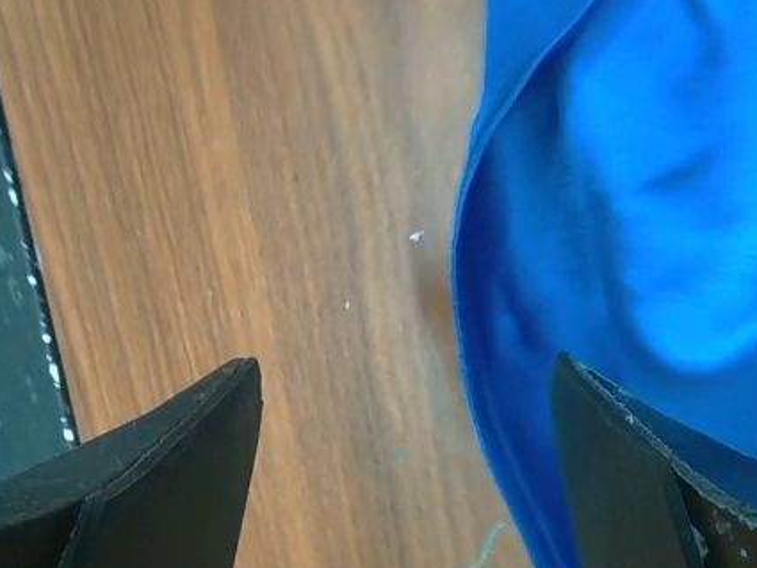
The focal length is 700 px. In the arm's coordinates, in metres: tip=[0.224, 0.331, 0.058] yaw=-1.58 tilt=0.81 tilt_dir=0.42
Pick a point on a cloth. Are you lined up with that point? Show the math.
Cloth: at (713, 193)
Going straight down, the gripper lands at: (454, 342)
Offset right in the image ~ 0.058 m
Offset up in the image ~ 0.038 m
Image right, in the arm's axes = (cos(yaw), sin(yaw)) = (cos(-1.58), sin(-1.58)) = (-0.009, -1.000)
Image up, in the arm's axes = (-sin(yaw), cos(yaw)) = (1.000, -0.009)
Move = offset right * image right + offset up * image up = 0.058 * (-0.009, -1.000) + 0.038 * (1.000, -0.009) = (0.037, -0.058) m
Target = tip + move = (0.224, 0.331) + (0.037, -0.058) = (0.261, 0.273) m
Length of the move = sqrt(0.037**2 + (-0.058)**2) = 0.069 m
Lined up (within 0.02 m)? 0.069 >= 0.02, so no
